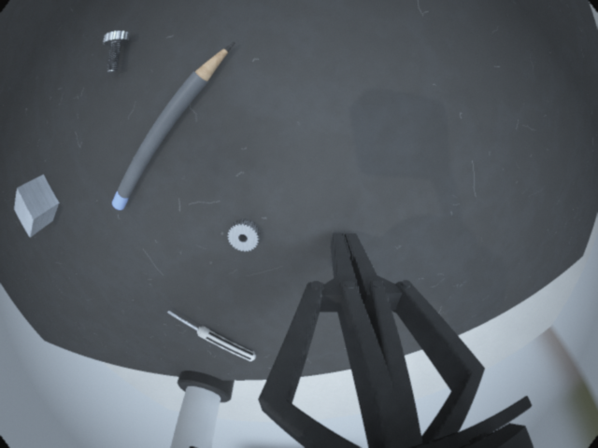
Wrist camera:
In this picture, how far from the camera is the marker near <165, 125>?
About 0.109 metres.
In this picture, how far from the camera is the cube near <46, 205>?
About 0.122 metres.
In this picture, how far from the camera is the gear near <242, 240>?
About 0.149 metres.
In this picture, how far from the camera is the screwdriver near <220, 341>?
About 0.200 metres.
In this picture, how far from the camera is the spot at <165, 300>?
About 0.188 metres.
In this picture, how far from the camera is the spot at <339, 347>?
About 0.218 metres.
